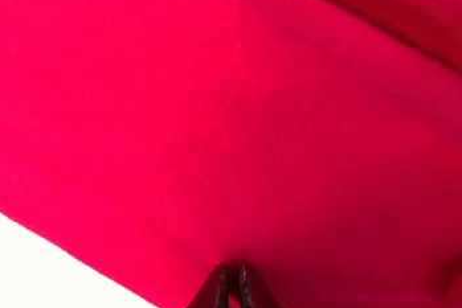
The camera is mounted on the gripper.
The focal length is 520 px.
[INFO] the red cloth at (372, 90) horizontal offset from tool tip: 2.8 centimeters right
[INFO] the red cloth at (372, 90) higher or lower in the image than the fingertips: higher
